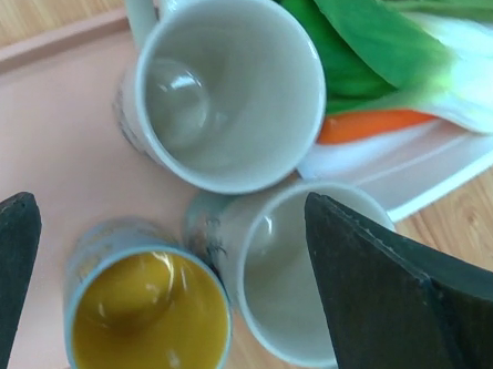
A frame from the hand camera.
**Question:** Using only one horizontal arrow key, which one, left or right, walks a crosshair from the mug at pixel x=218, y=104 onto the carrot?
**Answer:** right

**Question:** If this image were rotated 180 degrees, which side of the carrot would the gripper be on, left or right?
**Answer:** right

